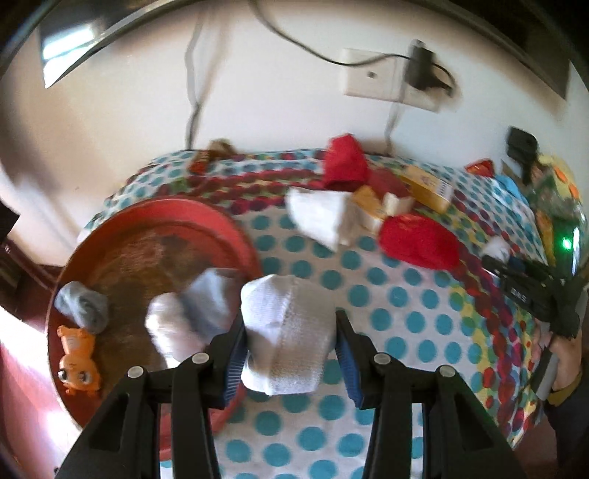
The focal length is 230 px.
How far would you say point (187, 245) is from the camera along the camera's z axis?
0.27 m

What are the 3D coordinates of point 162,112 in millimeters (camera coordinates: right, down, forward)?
(-241, -266, 312)

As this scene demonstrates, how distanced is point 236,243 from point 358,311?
0.15 meters

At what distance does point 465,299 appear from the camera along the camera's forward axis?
210 millimetres

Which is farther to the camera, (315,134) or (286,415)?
(315,134)

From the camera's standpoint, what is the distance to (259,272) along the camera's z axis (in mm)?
202

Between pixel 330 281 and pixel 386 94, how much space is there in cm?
31.4

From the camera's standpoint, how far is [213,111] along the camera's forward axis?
0.33 metres

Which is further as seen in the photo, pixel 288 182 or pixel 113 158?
pixel 113 158

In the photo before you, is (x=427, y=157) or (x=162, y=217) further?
(x=427, y=157)

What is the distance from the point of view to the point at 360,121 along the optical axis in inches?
13.10

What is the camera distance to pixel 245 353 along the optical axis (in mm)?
96

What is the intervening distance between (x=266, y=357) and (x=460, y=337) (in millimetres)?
222

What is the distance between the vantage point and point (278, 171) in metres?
0.35

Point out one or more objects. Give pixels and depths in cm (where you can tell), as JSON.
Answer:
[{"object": "grey sock ball", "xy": [82, 310]}, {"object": "red round tray", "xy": [205, 216], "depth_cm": 26.9}, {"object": "rolled white sock", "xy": [287, 331], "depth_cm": 9.4}, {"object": "orange toy", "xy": [79, 369]}]

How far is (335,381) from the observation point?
176 mm

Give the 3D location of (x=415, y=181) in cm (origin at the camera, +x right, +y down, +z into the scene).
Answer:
(18.7, -10.9, 28.8)
